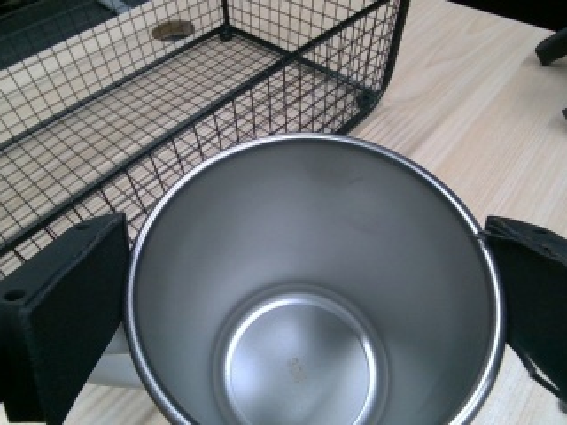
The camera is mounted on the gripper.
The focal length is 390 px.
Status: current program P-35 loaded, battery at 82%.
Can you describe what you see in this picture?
A shiny metal cup, seen from above, sits between two black gripper fingers, with a black wire basket behind it on a light wooden surface.
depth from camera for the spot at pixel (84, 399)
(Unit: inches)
7.7
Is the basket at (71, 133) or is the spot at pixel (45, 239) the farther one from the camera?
basket at (71, 133)
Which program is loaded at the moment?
Program P-35
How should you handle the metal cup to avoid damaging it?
Grip it by opposite sides with gentle, even pressure so it doesn't dent or slip.
